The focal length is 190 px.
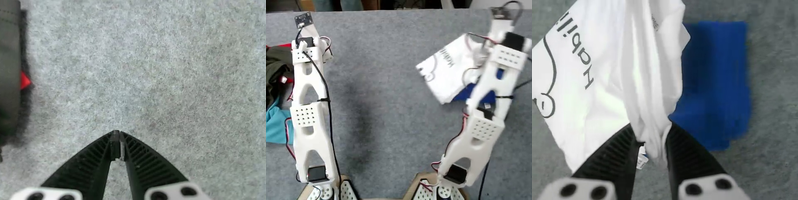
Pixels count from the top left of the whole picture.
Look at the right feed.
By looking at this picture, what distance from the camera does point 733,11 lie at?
21.0cm

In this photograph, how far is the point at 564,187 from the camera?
0.241 ft

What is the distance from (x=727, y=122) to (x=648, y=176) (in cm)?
11.5

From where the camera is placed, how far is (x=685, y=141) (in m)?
0.107

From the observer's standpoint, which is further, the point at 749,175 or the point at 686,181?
the point at 749,175

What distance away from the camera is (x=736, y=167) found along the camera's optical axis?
237 mm

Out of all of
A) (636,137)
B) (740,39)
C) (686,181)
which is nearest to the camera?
(686,181)

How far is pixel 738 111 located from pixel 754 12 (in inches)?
4.44

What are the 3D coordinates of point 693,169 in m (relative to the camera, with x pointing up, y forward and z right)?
(-0.033, 0.088, 0.014)

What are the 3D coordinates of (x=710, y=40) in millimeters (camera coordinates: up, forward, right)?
(63, 205, 52)

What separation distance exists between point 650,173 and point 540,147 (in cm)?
13.1

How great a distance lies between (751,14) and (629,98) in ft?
0.598

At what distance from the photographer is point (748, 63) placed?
220 mm

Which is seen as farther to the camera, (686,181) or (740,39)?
(740,39)

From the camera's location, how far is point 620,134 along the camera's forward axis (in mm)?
109

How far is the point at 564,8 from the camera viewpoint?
0.202 metres

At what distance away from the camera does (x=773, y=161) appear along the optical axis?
239 mm

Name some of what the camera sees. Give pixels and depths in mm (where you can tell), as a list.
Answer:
- folded blue shirt (719, 83): 214 mm
- white shirt (595, 83)
